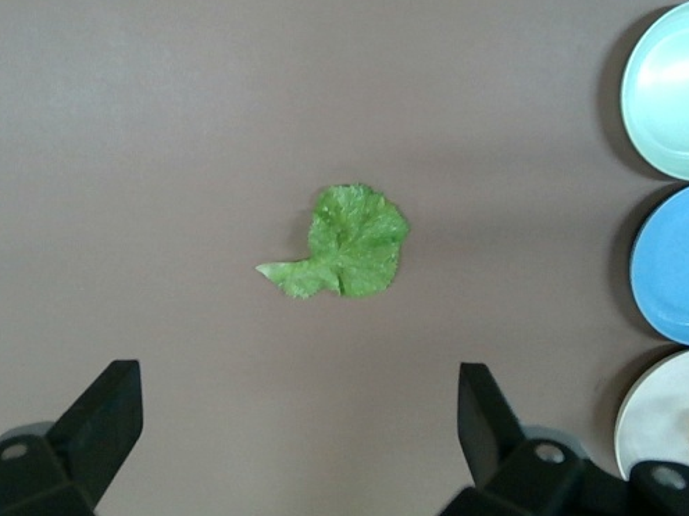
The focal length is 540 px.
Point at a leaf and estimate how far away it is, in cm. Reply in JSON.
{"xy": [359, 232], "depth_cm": 59.8}
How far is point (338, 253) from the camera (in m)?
0.599
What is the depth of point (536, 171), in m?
0.612
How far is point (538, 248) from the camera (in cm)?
62.6
